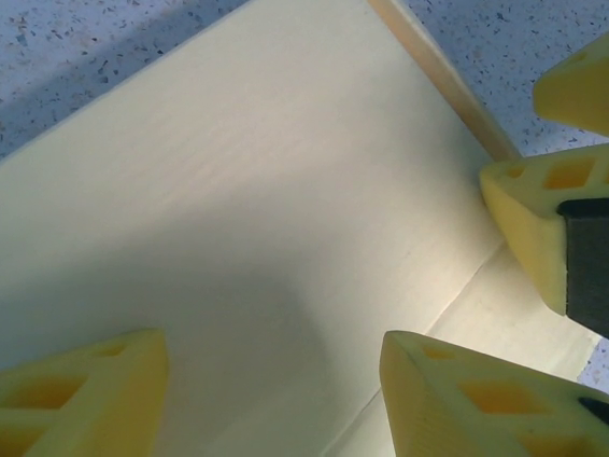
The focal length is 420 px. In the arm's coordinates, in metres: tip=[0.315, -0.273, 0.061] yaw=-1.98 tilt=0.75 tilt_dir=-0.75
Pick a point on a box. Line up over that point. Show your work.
Box: pixel (245, 188)
Where the gripper would land: (262, 347)
Offset right in the image ≈ -0.006 m
Offset up in the image ≈ 0.039 m
Image right, in the arm's axes = (cos(yaw), sin(yaw)) = (cos(-1.98), sin(-1.98)) = (-0.398, -0.917)
Image up, in the arm's axes = (-sin(yaw), cos(yaw)) = (0.917, -0.398)
Move = offset right × image right + offset up × image up = -0.006 × (-0.398, -0.917) + 0.039 × (0.917, -0.398) = (0.038, -0.010) m
Target = tip + move = (0.315, -0.273) + (0.038, -0.010) = (0.353, -0.283) m
Length of the move = √(0.038² + (-0.010)²) = 0.039 m
Already lined up (within 0.02 m)? 0.039 ≥ 0.02, so no
